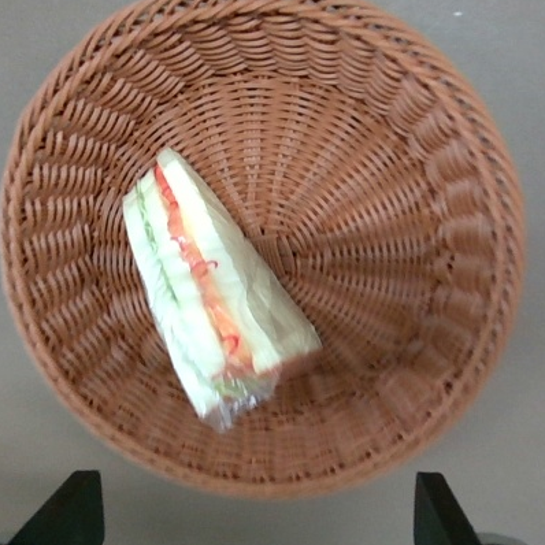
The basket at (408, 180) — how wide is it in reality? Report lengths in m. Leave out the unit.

0.286

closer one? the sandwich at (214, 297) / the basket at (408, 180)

sandwich

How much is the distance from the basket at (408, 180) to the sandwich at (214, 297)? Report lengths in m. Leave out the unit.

0.144

